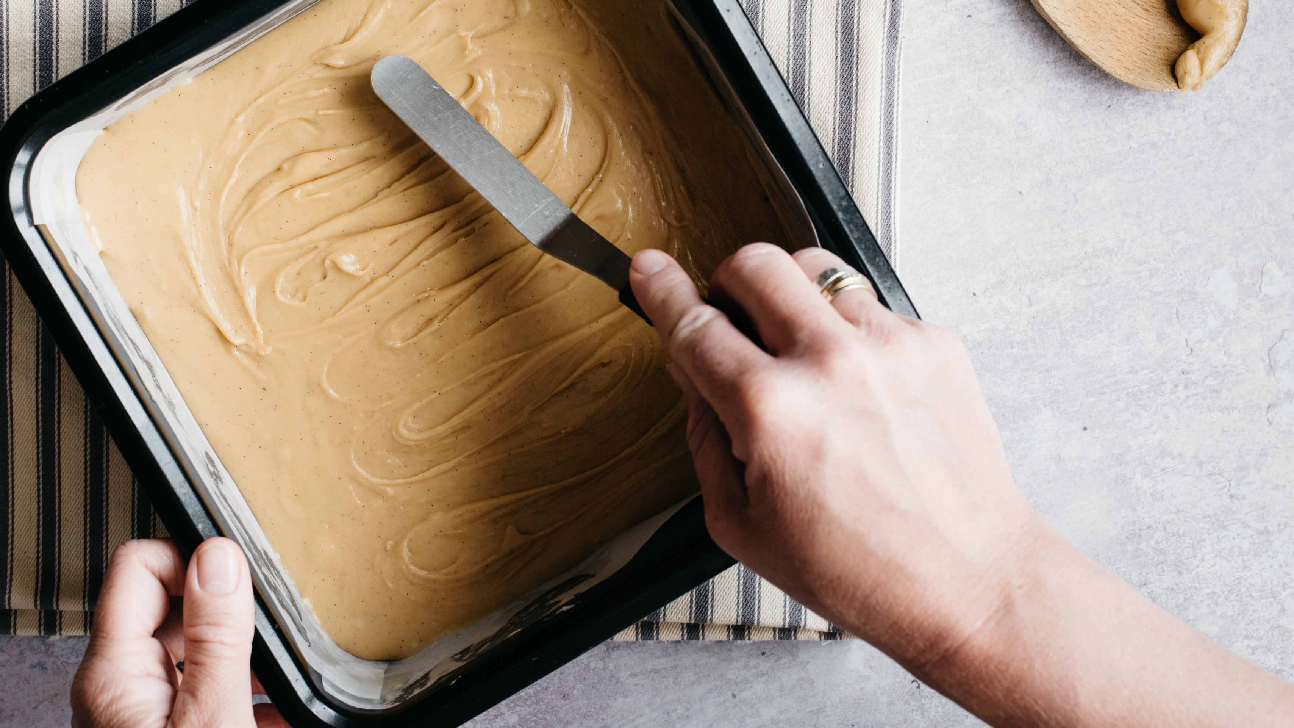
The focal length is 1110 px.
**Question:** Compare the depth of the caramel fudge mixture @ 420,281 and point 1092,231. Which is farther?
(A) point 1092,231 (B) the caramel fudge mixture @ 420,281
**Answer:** (A)

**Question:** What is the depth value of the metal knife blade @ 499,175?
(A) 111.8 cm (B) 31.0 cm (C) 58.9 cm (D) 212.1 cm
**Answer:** (B)

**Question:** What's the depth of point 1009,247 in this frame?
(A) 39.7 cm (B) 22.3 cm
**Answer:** (A)

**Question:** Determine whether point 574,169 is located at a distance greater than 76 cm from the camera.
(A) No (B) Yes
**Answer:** (A)

